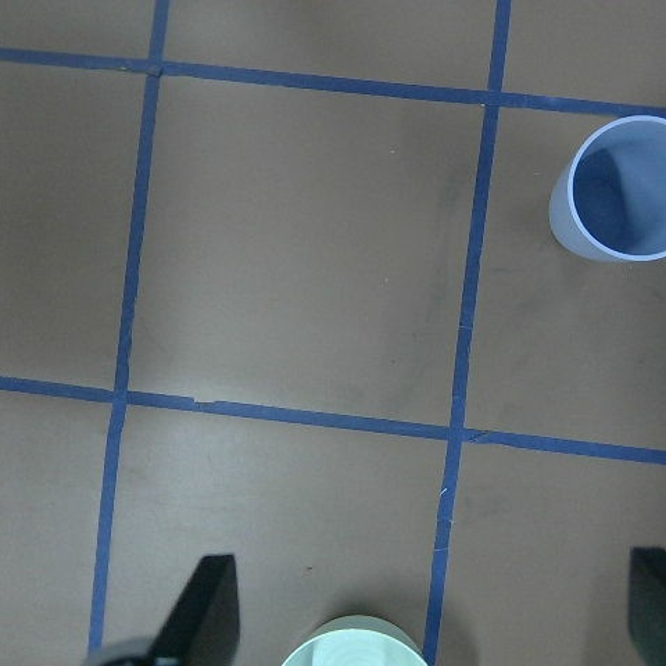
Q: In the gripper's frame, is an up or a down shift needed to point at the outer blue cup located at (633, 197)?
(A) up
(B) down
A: (A)
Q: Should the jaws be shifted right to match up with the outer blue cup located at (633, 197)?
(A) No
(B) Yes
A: (B)
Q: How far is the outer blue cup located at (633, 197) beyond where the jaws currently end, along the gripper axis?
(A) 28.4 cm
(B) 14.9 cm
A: (A)
